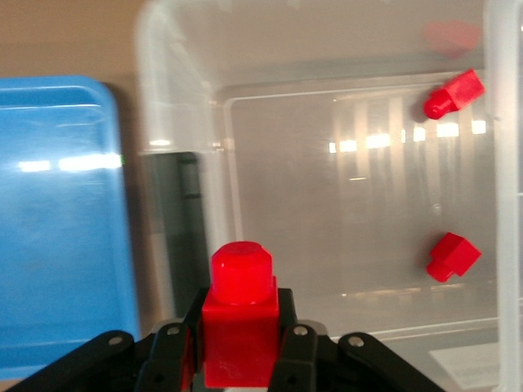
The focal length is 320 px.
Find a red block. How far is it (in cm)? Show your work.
Location: (240, 312)
Edge pixels: (203, 314), (278, 314)
Span in the image = 278 - 203 = 75 px
True span ~ 2.9 cm
Depth = focal length * true span / span in the image = 320 * 2.9 / 75 = 12.4 cm
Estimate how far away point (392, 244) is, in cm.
38.9
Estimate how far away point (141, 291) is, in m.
0.384
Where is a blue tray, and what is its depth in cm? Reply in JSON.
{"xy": [68, 291], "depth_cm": 37.9}
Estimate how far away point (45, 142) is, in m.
0.361
